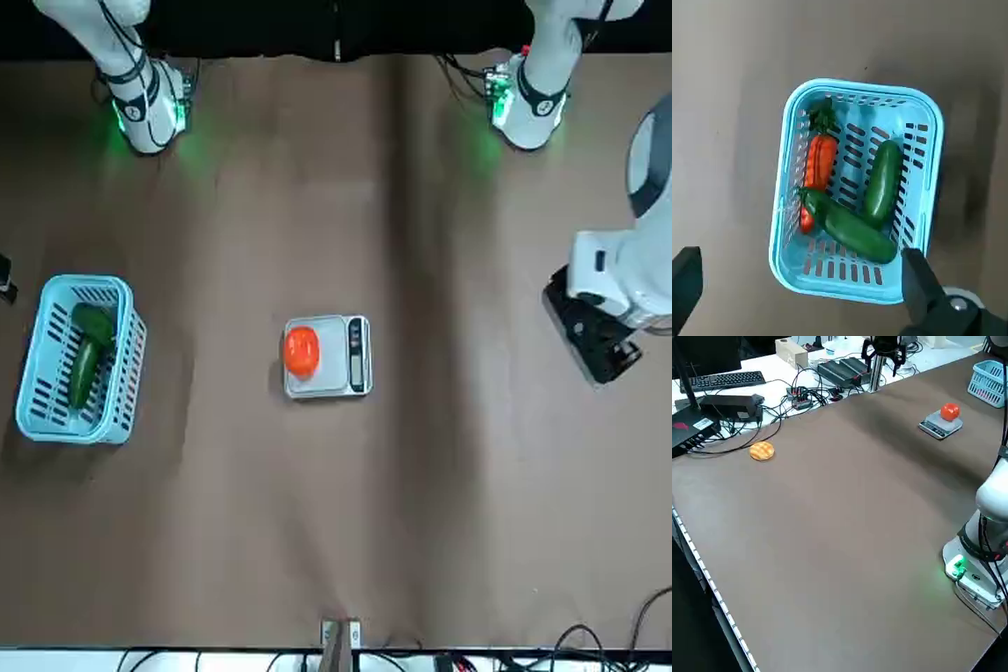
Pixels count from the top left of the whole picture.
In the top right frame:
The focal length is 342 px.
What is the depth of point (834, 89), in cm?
42.7
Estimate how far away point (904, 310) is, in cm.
58.6
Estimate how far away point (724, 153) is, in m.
0.589
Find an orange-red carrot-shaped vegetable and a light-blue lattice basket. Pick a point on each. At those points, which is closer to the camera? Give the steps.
Orange-red carrot-shaped vegetable: pixel (820, 162), depth: about 54.0 cm
Light-blue lattice basket: pixel (790, 210), depth: about 48.7 cm
Depths: 48.7 < 54.0
Closer: light-blue lattice basket
